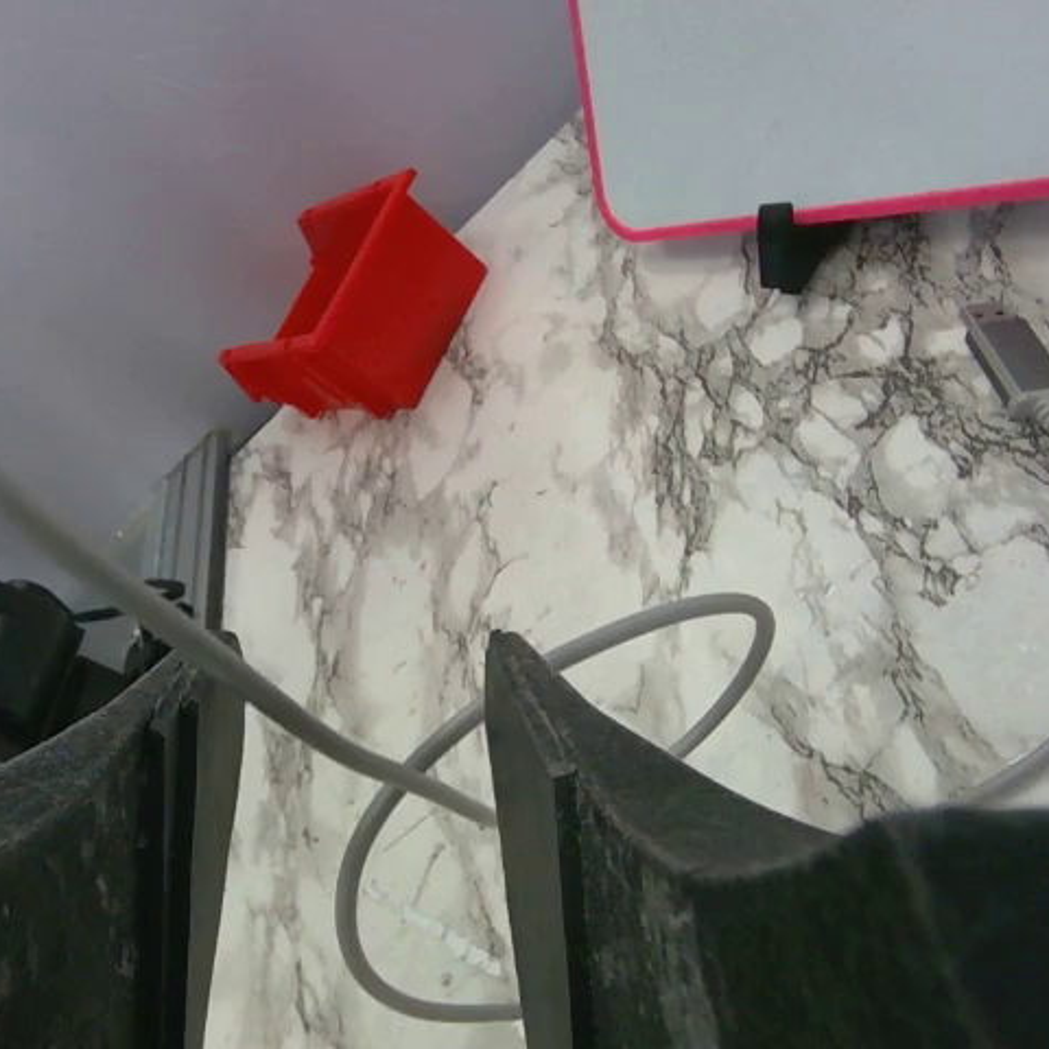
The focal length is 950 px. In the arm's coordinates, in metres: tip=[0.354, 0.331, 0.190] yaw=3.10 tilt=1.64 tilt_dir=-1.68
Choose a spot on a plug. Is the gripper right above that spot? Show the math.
Plug: at (1019, 355)
Spot straight below the gripper: (859, 960)
Gap right in the picture ≈ 0.108 m
Gap up in the picture ≈ 0.137 m
Picture right, in the arm's axes = (cos(yaw), sin(yaw)) = (cos(3.10), sin(3.10)) = (-0.999, 0.042)
Picture up, in the arm's axes = (-sin(yaw), cos(yaw)) = (-0.042, -0.999)
Move = gap right · picture right + gap up · picture up = 0.108 · (-0.999, 0.042) + 0.137 · (-0.042, -0.999) = (-0.114, -0.132) m
Target = tip + move = (0.354, 0.331) + (-0.114, -0.132) = (0.240, 0.199) m
Distance to move = √((-0.114)² + (-0.132)²) = 0.174 m
Lined up (within 0.02 m)? 0.174 ≥ 0.02, so no
